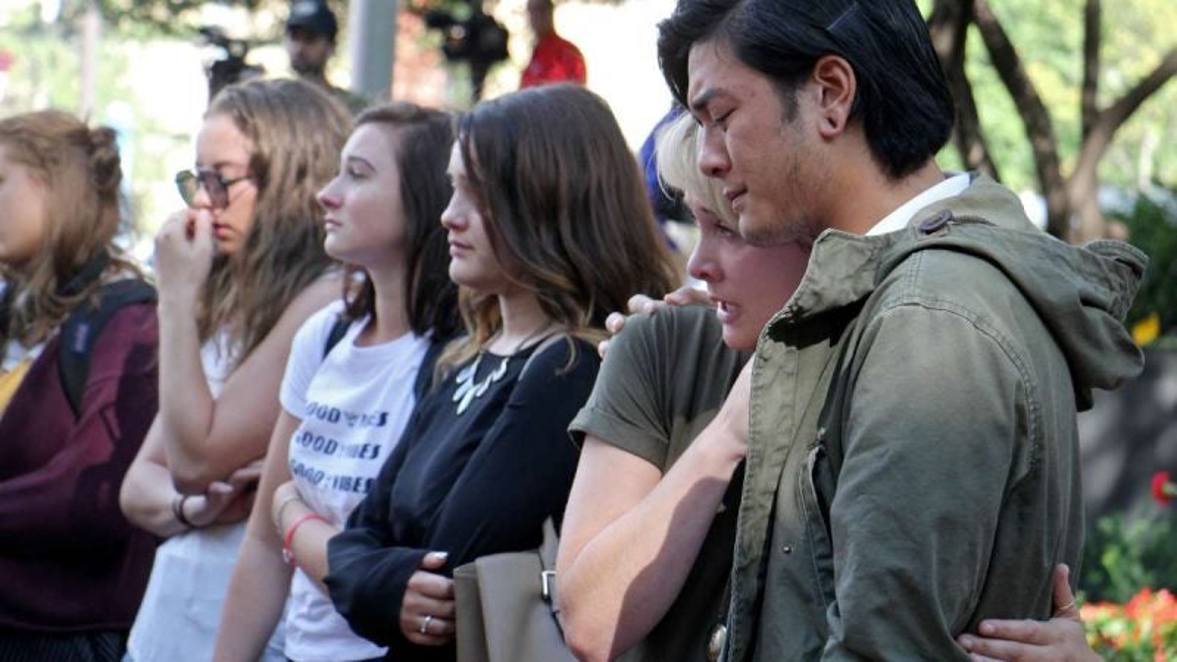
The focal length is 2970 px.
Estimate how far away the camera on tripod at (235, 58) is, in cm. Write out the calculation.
Endpoints: (202, 26), (213, 98)
True span ~ 30.3 cm
Span in the image = sqrt((213 - 202)**2 + (98 - 26)**2) = 73 px
Depth = focal length * true span / span in the image = 2970 * 30.3 / 73 = 1232.8 cm
